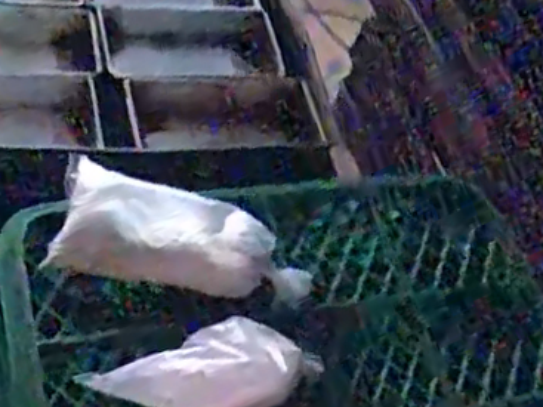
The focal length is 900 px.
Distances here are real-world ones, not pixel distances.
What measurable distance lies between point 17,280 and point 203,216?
0.447ft

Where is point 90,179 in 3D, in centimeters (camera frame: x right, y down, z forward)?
(-12.7, -1.7, 62.4)

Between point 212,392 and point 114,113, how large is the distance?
463 mm

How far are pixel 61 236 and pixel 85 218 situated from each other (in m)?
0.020

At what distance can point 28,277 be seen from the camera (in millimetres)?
606

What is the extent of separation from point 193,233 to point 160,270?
35 millimetres

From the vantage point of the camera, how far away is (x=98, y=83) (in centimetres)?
93.7

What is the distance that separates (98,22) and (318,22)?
1.670ft

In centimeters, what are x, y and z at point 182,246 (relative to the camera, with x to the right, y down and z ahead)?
(-6.0, 2.9, 60.1)

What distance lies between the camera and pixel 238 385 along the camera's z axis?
570 millimetres

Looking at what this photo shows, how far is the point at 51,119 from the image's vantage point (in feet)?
3.136

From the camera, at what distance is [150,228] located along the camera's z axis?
0.602m

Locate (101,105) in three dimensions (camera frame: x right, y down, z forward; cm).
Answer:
(-18.3, -10.5, 95.7)

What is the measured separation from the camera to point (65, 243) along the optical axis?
60.4 centimetres

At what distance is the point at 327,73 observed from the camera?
1.357 metres

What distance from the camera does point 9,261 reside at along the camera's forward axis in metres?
0.618

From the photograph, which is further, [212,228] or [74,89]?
[74,89]

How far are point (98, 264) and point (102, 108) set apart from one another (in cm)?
38.6

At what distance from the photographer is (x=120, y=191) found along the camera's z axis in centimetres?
61.7

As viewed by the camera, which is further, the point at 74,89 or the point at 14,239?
the point at 74,89
